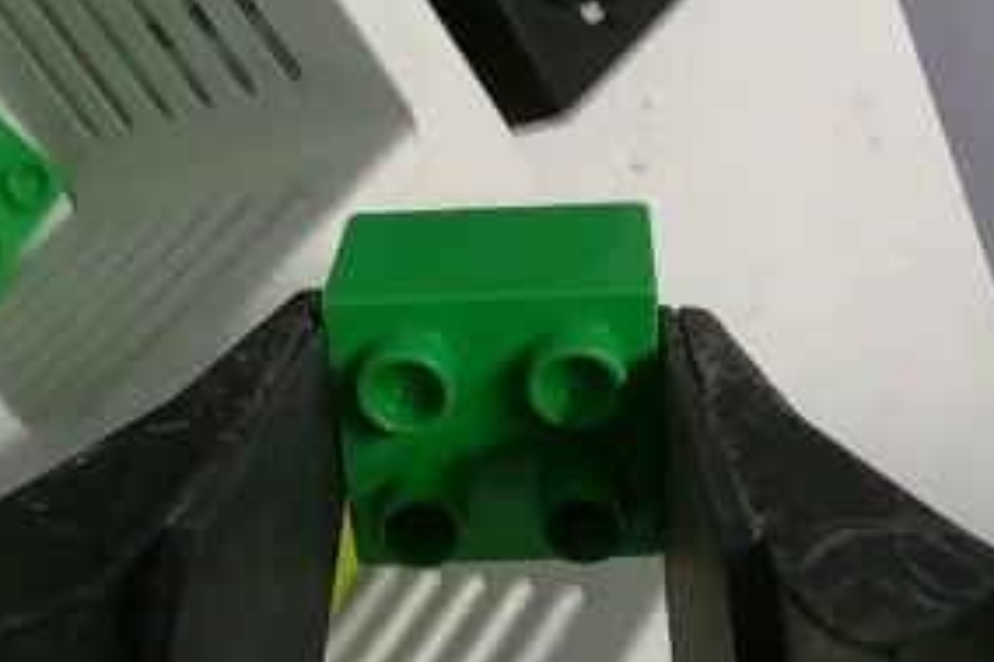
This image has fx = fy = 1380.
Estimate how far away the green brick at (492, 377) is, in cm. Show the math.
Actual span ≈ 3.5 cm
Edges: (486, 210), (500, 560)
Span in pixels = √((500 - 486)² + (560 - 210)²) = 350 px
Distance from the camera = focal length × actual span / span in pixels = 1380 × 3.5 / 350 = 13.8 cm
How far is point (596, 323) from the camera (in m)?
0.13
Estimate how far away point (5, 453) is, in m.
0.16
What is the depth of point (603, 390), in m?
0.13
